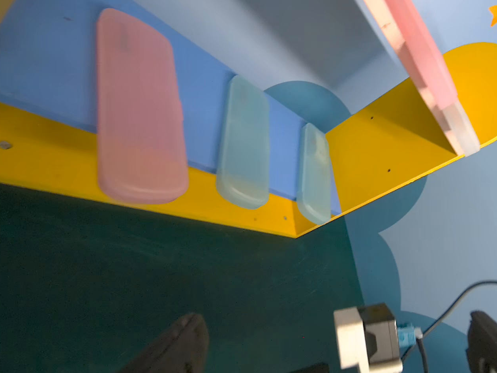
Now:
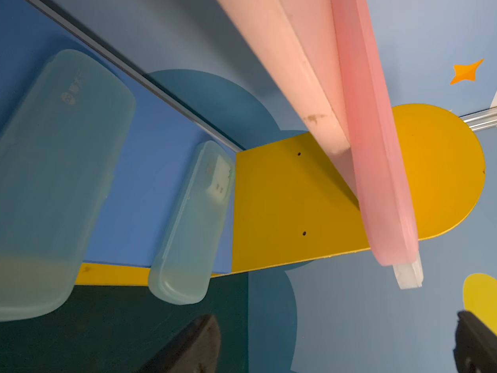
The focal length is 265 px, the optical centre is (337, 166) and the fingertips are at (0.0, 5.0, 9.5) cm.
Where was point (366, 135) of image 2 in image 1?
[412, 31]
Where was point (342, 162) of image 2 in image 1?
[402, 52]
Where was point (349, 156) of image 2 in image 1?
[405, 46]
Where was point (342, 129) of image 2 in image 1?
[398, 29]
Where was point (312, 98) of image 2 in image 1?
[383, 13]
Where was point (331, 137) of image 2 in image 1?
[395, 37]
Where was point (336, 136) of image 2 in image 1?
[397, 35]
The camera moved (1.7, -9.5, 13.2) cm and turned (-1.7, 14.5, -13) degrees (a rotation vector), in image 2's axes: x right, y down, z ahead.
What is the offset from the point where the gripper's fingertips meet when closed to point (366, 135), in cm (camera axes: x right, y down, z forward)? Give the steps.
In image 1: (412, 31)
Lens distortion: small, but non-square pixels can throw off triangulation
Depth by eye ≈ 11.9 cm
Right of the camera = (x − centre x) × depth / focal length = (366 − 337) × 11.9 / 265 = 1.3 cm
Down from the camera = (y − centre y) × depth / focal length = (135 − 166) × 11.9 / 265 = -1.4 cm
Offset = (right, down, depth) − fingertips = (1.3, -1.4, 11.9) − (0.0, 5.0, 9.5) = (1.3, -6.4, 2.4) cm
If I closed now, would that point be between the fingertips? no
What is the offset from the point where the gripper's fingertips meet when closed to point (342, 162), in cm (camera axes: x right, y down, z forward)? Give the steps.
In image 1: (402, 52)
Lens distortion: small, but non-square pixels can throw off triangulation
Depth by eye ≈ 13.1 cm
Right of the camera = (x − centre x) × depth / focal length = (342 − 337) × 13.1 / 265 = 0.2 cm
Down from the camera = (y − centre y) × depth / focal length = (162 − 166) × 13.1 / 265 = -0.2 cm
Offset = (right, down, depth) − fingertips = (0.2, -0.2, 13.1) − (0.0, 5.0, 9.5) = (0.2, -5.2, 3.6) cm
If I closed now, would that point be between the fingertips? no
